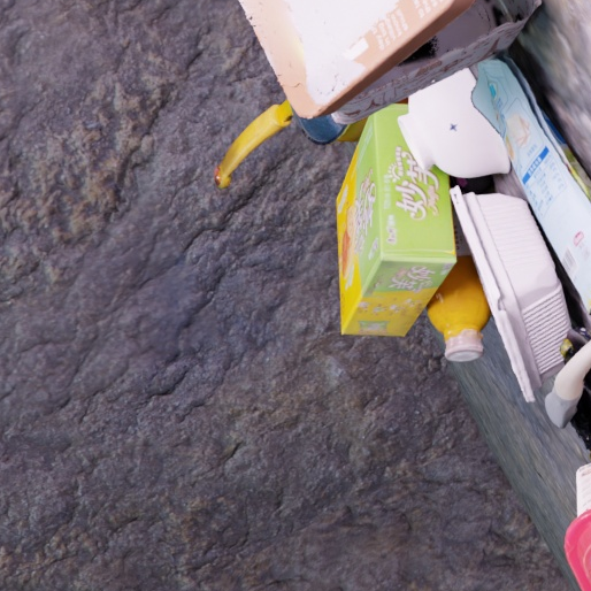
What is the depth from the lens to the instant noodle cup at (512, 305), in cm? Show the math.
Edge pixels: (457, 187), (534, 400)
Actual size across the view ≈ 19.2 cm
Size in pixels = sqrt((534 - 457)^2 + (400 - 187)^2) = 226 px
Focal length ≈ 1060 px
Distance = focal length * actual size / size in pixels = 1060 * 19.2 / 226 = 90.1 cm
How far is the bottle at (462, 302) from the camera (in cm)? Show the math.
Edge pixels: (448, 272), (478, 358)
Actual size across the view ≈ 8.9 cm
Size in pixels = sqrt((478 - 448)^2 + (358 - 272)^2) = 91 px
Distance = focal length * actual size / size in pixels = 1060 * 8.9 / 91 = 103.7 cm
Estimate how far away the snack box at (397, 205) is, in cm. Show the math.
Edge pixels: (392, 104), (400, 336)
Actual size across the view ≈ 22.2 cm
Size in pixels = sqrt((400 - 392)^2 + (336 - 104)^2) = 232 px
Distance = focal length * actual size / size in pixels = 1060 * 22.2 / 232 = 101.4 cm
